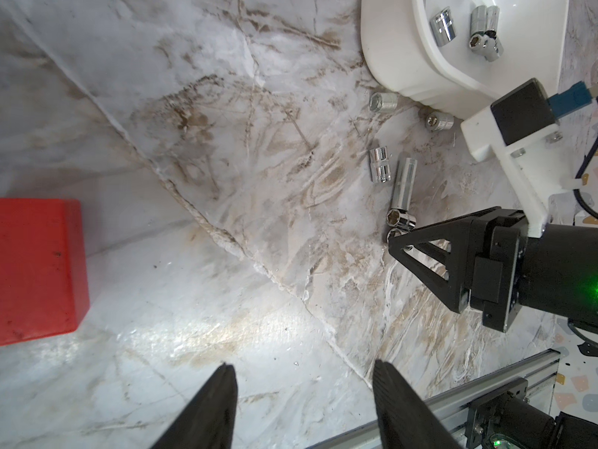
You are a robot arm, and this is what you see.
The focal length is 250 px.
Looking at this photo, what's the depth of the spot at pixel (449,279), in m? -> 0.179 meters
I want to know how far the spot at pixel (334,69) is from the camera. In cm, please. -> 20.7 centimeters
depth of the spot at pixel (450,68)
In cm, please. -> 17.3 centimeters
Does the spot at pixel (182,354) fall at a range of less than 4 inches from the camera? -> no
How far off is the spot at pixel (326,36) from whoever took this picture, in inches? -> 7.9 inches
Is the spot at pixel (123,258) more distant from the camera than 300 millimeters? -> no
